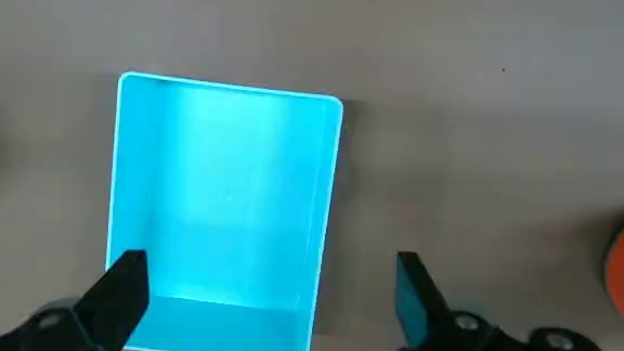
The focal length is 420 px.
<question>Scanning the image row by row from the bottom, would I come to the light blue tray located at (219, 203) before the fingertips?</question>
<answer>No.</answer>
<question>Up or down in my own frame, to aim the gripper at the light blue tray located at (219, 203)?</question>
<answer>Down.</answer>
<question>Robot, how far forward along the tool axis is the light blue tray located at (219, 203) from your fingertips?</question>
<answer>Approximately 15.6 inches.</answer>
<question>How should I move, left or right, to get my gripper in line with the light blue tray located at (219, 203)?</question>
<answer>Left.</answer>
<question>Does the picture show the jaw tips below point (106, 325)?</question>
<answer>No.</answer>
